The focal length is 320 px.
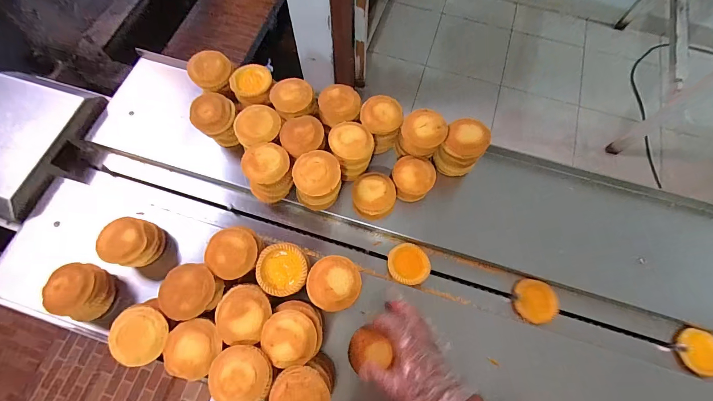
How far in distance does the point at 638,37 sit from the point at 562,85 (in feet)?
1.31

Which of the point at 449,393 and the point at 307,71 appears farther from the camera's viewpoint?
the point at 307,71

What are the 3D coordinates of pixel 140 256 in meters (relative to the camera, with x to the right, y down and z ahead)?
(-0.329, 0.085, 0.491)

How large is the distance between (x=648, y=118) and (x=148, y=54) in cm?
194.3

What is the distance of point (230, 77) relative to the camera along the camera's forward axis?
0.57m

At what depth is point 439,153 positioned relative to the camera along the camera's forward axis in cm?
55.9

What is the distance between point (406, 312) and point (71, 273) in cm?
47.7

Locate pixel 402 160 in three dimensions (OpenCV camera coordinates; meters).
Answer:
(0.078, -0.067, 0.547)

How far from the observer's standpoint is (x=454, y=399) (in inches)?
14.99

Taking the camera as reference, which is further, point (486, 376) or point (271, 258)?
point (486, 376)

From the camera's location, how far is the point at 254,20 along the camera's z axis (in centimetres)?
244.7

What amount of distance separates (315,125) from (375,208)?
16.5cm

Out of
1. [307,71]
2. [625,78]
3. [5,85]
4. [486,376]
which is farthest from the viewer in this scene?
[625,78]

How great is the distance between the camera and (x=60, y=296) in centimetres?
44.9

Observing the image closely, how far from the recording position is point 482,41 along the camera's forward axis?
169.2 centimetres

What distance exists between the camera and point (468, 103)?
1.61 m

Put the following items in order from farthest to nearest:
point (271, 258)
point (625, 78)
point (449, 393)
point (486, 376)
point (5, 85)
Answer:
point (625, 78) > point (5, 85) > point (486, 376) > point (271, 258) > point (449, 393)

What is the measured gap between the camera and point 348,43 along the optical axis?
4.189ft

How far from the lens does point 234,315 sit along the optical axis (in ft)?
1.39

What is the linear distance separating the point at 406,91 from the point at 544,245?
3.712 feet

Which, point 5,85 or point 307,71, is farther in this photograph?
point 307,71

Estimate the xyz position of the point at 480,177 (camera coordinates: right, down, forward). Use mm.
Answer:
(290, -54, 755)

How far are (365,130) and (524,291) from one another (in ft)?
1.22
